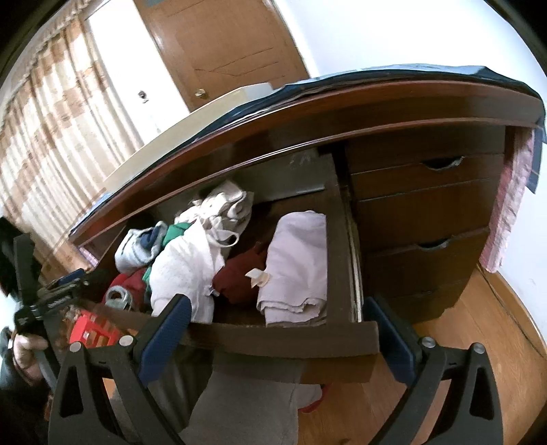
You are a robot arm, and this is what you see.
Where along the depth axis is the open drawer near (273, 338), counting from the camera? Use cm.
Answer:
Approximately 9.1 centimetres.
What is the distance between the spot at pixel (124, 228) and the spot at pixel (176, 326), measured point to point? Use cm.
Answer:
Roughly 32.1 centimetres.
